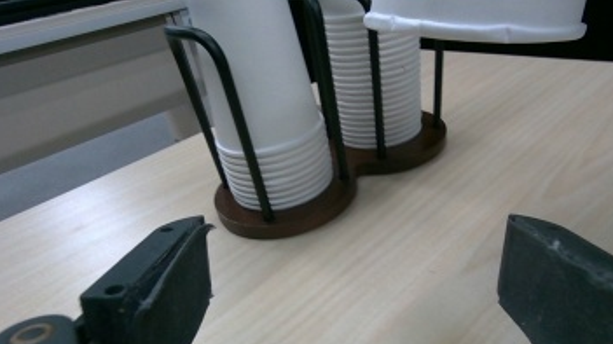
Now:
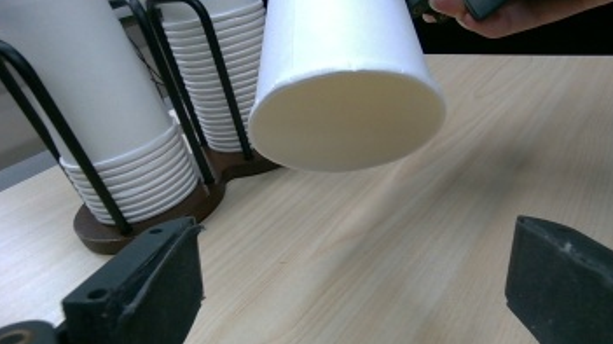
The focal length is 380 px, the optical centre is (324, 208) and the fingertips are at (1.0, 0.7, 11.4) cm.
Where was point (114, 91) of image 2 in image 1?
[281, 85]
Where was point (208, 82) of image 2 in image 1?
[355, 78]
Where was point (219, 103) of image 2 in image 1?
[360, 99]
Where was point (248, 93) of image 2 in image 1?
[392, 91]
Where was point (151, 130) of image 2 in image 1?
[303, 125]
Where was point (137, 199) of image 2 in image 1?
[283, 189]
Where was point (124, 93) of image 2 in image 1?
[289, 87]
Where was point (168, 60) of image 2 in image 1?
[321, 54]
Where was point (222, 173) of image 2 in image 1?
[355, 170]
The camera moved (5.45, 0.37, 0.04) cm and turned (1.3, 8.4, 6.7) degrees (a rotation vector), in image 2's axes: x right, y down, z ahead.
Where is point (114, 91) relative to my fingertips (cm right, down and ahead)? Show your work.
Match in image 1: (281, 85)
Lens distortion: small
Without the rotation = (281, 85) rotated by (-1.3, -8.4, -6.7) degrees = (210, 100)
Parallax in x = 210 − 114 = 96 px
Pixels from centre = 210 − 324 = -114 px
Depth = (focal length × move right − pixels from centre × move ahead) / parallax = (380 × 5.45 − (-114) × 0.04) / 96 = (2071 − (-4.56)) / 96 = 2075.56 / 96 = 21.6 cm
Right of the camera ≈ -12.1 cm
Down from the camera ≈ -6.7 cm
From the fingertips = (right, down, depth) − fingertips = (-12.1, -6.7, 21.6) − (1.0, 0.7, 11.4) = (-13.1, -7.4, 10.2) cm
Is that point where the fingertips would close? no
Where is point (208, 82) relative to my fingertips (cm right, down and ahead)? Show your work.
Match in image 1: (355, 78)
Lens distortion: small
Without the rotation = (355, 78) rotated by (-1.3, -8.4, -6.7) degrees = (284, 88)
Parallax in x = 284 − 208 = 76 px
Pixels from centre = 284 − 324 = -40 px
Depth = (focal length × move right − pixels from centre × move ahead) / parallax = (380 × 5.45 − (-40) × 0.04) / 76 = (2071 − (-1.6)) / 76 = 2072.6 / 76 = 27.3 cm
Right of the camera = (x − centre x) × depth / focal length = (208 − 324) × 27.3 / 380 = -8.3 cm
Down from the camera = (y − centre y) × depth / focal length = (82 − 208) × 27.3 / 380 = -9.1 cm
From the fingertips = (right, down, depth) − fingertips = (-8.3, -9.1, 27.3) − (1.0, 0.7, 11.4) = (-9.3, -9.8, 15.9) cm
Is that point where the fingertips would close? no
